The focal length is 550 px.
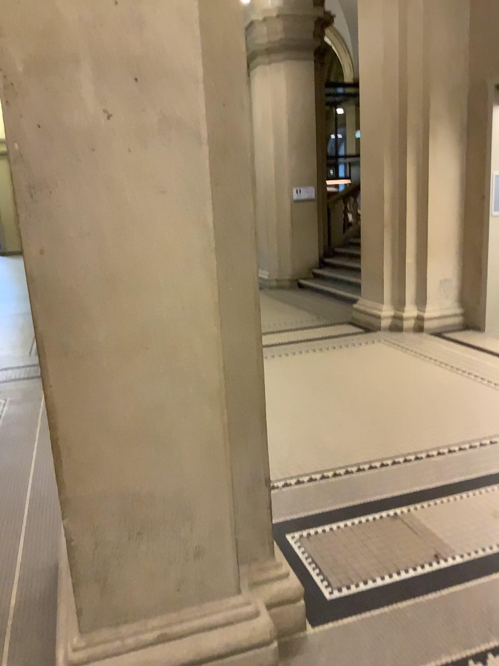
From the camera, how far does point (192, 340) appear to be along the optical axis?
169 cm

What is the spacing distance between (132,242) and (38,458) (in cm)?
264

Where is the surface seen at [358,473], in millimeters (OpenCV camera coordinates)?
(651, 872, 3268)

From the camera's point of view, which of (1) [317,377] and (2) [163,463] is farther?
(1) [317,377]

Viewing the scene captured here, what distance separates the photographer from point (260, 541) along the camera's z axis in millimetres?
2096

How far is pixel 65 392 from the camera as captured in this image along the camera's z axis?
1.61m

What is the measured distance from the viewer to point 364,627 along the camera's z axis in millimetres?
2096

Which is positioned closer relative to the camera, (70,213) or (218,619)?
(70,213)

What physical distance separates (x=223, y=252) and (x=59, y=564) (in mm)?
1152

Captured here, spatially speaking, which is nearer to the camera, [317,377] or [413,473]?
[413,473]

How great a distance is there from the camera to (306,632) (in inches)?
81.3

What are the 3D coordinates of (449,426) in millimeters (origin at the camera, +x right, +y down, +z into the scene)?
(1415, 710, 3895)

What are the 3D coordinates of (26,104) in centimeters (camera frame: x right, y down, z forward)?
(-58, -58, 144)

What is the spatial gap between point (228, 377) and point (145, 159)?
0.75 metres

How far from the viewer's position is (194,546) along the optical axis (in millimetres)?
1838

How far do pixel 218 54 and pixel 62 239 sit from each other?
0.75 metres

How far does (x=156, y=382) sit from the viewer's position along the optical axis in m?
1.69

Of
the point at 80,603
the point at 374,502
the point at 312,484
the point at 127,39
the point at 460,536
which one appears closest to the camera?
the point at 127,39

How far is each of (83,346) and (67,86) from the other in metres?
0.71

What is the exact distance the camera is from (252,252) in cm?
186

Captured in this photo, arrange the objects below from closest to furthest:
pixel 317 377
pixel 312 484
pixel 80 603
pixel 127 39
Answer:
pixel 127 39 < pixel 80 603 < pixel 312 484 < pixel 317 377

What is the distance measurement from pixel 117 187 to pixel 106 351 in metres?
0.47

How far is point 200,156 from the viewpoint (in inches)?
62.7
